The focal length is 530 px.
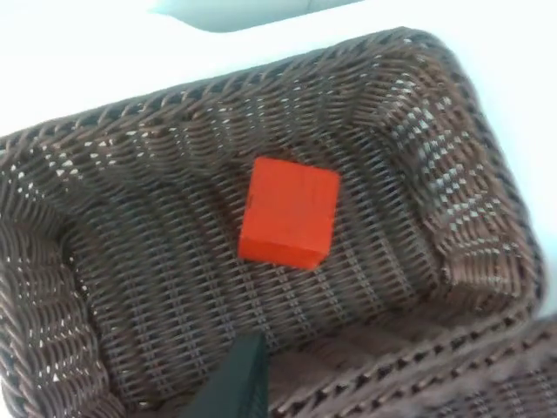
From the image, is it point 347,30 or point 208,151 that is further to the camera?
point 347,30

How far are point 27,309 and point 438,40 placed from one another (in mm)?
289

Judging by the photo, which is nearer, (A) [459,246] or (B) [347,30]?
(A) [459,246]

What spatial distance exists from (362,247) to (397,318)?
49 millimetres

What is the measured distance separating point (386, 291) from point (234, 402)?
248 millimetres

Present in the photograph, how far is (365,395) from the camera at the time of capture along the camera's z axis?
0.28 m

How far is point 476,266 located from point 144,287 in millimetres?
204

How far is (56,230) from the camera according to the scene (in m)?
0.32

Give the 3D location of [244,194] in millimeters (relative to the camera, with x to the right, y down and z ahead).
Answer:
(-24, -16, 348)

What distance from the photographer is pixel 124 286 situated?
324 mm

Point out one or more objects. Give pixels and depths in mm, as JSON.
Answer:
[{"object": "red cube", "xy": [290, 212], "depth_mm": 292}]

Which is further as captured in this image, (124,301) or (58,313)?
(124,301)

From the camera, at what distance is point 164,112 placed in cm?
29.2

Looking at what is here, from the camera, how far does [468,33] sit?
0.41 m

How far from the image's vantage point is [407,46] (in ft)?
1.07

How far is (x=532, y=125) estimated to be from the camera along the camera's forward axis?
1.321ft

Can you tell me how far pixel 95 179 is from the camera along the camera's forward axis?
30.6cm

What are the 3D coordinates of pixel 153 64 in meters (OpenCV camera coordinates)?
(-0.089, -0.106, 0.372)
